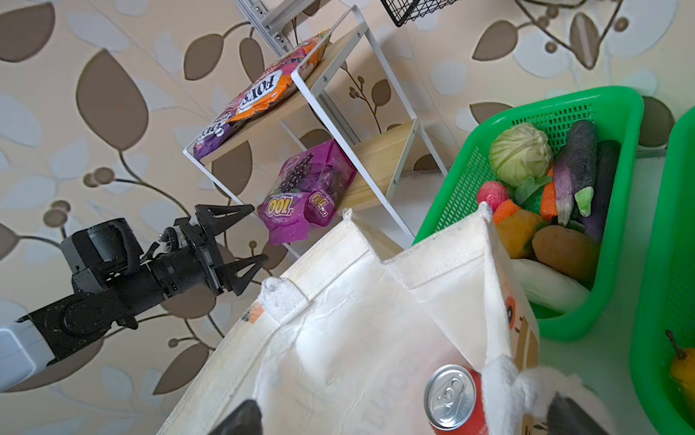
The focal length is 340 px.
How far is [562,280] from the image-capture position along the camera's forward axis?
1.142ft

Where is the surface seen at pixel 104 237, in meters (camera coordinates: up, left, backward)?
(-0.026, 0.305, -0.494)

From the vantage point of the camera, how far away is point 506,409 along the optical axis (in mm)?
119

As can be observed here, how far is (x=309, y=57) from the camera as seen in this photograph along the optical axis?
1.412 feet

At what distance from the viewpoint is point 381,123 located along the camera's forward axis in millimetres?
811

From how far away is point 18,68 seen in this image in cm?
61.2

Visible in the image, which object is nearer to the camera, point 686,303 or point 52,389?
point 686,303

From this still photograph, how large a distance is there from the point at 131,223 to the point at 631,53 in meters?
0.84

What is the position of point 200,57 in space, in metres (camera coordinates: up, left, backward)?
(0.299, 0.285, -0.744)

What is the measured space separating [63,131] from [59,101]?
0.04 metres

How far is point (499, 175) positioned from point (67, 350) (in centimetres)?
60.1

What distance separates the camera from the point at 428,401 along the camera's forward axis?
305 mm

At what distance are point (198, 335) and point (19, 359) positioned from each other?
37.3cm

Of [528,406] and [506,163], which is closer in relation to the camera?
[528,406]

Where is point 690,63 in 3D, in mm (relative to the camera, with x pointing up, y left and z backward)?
(180, -423, -350)

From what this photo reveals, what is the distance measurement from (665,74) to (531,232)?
258mm

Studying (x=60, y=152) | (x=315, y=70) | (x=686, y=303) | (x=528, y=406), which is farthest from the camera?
(x=60, y=152)

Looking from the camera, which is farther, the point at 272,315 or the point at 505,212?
the point at 505,212

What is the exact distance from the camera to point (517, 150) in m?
0.48

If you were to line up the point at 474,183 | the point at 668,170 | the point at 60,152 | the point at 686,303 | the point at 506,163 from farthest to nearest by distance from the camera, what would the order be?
the point at 60,152
the point at 474,183
the point at 506,163
the point at 668,170
the point at 686,303

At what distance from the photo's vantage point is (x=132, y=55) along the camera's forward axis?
0.69 meters

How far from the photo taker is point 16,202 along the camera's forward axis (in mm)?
615

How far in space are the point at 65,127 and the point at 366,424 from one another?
651 millimetres
